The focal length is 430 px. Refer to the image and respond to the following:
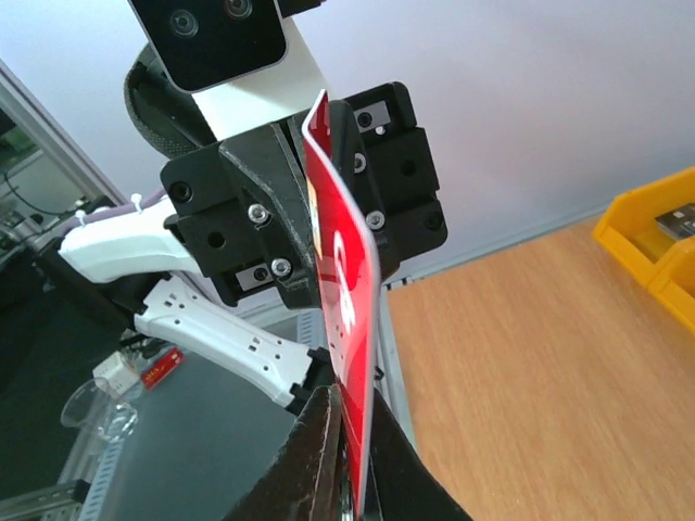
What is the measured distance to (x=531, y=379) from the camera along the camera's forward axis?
53.2 centimetres

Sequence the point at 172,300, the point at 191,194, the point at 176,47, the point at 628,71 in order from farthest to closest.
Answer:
the point at 628,71
the point at 172,300
the point at 191,194
the point at 176,47

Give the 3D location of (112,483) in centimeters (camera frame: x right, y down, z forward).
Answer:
(-37.9, 36.9, 68.9)

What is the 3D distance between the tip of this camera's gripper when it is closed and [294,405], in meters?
0.405

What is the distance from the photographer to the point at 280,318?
0.815 metres

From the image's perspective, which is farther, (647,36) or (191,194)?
(647,36)

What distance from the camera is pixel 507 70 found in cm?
59.1

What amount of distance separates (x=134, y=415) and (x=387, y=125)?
809 mm

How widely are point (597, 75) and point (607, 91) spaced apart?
33mm

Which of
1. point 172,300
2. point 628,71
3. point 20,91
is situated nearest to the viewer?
point 172,300

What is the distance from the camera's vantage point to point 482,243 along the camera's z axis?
77.9cm

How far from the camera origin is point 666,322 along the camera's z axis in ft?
1.682

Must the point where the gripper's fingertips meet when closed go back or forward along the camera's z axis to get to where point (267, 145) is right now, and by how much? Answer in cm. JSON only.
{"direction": "forward", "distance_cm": 4.0}

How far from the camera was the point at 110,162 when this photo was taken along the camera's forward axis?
636mm

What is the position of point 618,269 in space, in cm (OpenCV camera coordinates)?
(38.3, 1.7, 59.2)

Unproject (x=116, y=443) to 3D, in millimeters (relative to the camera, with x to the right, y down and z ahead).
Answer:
(-404, 330, 750)

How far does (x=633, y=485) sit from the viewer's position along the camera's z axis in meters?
0.414

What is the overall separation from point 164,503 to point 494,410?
0.491m

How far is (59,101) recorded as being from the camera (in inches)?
22.69

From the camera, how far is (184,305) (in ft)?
1.550

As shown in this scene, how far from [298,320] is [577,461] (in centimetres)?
48.4

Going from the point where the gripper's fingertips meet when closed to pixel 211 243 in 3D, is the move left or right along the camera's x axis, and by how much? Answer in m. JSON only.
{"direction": "left", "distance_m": 0.054}

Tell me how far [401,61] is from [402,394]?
0.456 meters

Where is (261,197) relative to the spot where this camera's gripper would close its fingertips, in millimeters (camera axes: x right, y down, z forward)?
(-25, -51, 28)

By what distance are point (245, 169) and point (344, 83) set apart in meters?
0.506

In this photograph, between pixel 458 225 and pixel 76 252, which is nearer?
pixel 76 252
